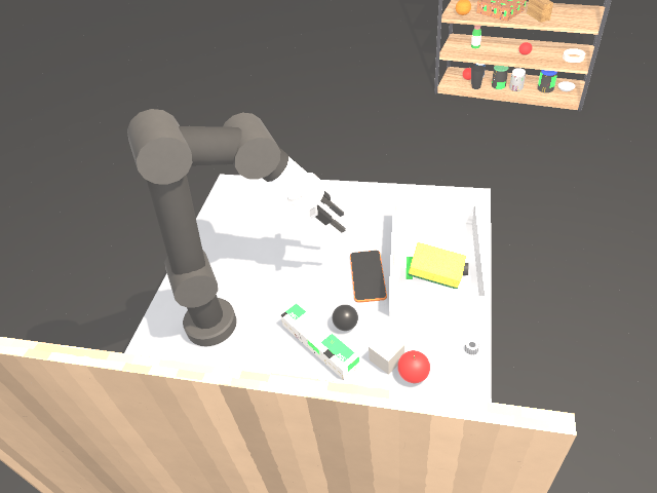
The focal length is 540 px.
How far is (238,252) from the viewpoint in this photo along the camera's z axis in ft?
4.51

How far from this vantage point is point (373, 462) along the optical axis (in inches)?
23.07

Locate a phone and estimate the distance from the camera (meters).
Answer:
[368,276], 1.265 meters

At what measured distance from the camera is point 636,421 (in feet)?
5.20

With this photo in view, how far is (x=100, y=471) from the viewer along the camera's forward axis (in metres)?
0.81

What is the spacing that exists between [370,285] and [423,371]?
0.895ft

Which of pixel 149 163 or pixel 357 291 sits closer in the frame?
pixel 149 163

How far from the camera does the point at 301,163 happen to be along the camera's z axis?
261.1 centimetres

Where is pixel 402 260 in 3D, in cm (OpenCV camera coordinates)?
(17.8, 3.3, 129.7)

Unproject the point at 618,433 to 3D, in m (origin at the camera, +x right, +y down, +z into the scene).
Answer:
(0.835, 0.539, 1.565)

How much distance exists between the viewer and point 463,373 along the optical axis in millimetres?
1076

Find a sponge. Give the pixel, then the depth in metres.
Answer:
(437, 265), 1.160 metres

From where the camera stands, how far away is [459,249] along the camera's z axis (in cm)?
130.5

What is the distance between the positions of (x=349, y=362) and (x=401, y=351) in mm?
107

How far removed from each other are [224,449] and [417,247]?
67.2 centimetres

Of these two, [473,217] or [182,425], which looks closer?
[182,425]

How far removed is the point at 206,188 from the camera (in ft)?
8.36

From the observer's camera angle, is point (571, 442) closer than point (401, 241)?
Yes

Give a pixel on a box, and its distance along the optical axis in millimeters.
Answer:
(320, 341), 1113 millimeters

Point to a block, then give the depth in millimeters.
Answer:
[386,352], 1066 millimeters

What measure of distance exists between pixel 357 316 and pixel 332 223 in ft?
0.68
